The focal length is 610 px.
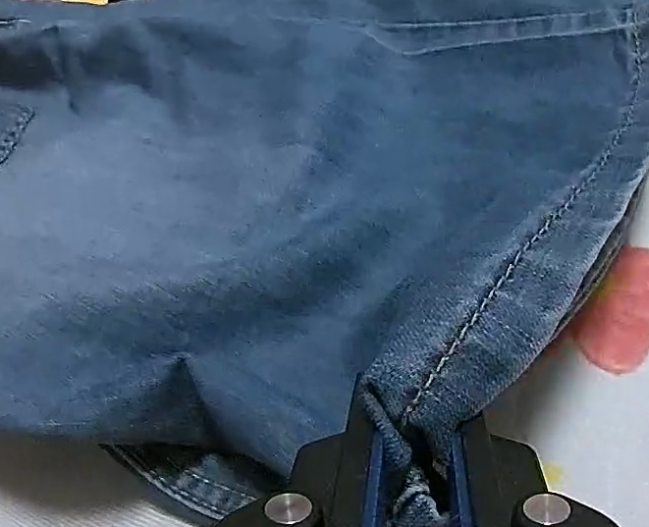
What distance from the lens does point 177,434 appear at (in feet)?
0.49

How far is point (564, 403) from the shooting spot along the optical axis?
0.15m

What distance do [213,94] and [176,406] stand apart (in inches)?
4.81

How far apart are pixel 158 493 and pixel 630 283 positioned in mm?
153

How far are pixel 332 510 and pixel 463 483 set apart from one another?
0.83 inches

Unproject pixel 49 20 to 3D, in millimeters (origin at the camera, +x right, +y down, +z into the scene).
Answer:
(-141, -117, 265)

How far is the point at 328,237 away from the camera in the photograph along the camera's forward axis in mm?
167

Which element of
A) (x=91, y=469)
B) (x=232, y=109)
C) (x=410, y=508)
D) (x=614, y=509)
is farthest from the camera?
(x=232, y=109)

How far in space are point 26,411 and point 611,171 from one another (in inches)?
6.75

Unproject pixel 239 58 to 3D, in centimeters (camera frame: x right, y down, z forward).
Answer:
(-3.5, -7.8, 22.5)

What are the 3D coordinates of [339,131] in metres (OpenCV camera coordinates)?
(0.004, -0.044, 0.198)

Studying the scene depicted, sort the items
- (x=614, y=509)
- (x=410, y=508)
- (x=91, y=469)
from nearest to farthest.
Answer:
(x=410, y=508), (x=614, y=509), (x=91, y=469)

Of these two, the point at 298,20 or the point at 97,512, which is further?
the point at 298,20

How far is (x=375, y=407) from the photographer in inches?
4.22

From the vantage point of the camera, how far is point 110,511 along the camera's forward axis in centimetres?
15.3

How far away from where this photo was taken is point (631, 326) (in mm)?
163

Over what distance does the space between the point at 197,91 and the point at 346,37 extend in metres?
0.06

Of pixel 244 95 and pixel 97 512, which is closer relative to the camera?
pixel 97 512

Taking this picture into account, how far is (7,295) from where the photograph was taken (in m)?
0.17

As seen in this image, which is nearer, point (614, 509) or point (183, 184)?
point (614, 509)

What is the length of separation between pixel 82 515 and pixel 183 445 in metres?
0.04

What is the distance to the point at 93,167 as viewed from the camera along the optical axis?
214 millimetres

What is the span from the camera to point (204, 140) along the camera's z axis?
20.9 centimetres
